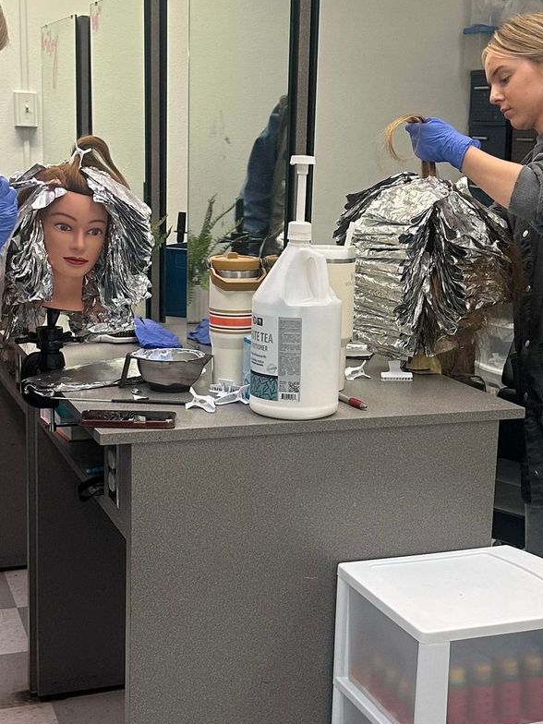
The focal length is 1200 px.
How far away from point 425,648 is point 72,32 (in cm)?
326

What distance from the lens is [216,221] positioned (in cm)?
322

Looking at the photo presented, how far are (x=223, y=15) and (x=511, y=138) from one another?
1.75m

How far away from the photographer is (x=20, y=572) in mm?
3425

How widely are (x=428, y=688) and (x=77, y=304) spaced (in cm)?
113

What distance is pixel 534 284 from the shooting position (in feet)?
7.47

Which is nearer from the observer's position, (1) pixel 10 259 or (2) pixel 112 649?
(1) pixel 10 259

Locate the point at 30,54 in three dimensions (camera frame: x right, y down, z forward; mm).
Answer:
(-897, -1150, 4569)

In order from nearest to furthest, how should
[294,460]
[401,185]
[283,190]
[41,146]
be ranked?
[294,460] < [401,185] < [283,190] < [41,146]

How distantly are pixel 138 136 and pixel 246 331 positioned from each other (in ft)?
5.51

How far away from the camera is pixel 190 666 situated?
1836mm

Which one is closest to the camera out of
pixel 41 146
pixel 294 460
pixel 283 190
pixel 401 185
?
pixel 294 460

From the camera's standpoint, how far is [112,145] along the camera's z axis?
3.67 m

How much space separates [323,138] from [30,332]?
2.83 metres

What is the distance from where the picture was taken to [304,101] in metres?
2.49

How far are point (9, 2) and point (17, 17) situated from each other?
0.06 m

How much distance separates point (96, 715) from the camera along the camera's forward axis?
2.62 metres

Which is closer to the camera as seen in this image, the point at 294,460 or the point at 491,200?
the point at 294,460

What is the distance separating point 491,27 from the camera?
16.2 ft

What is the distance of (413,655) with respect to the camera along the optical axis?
1689 mm

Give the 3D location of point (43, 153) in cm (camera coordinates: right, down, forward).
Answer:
(-86, -79, 463)

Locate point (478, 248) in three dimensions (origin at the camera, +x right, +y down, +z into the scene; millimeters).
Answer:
(366, -199, 2114)

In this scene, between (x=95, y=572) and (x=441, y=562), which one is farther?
(x=95, y=572)
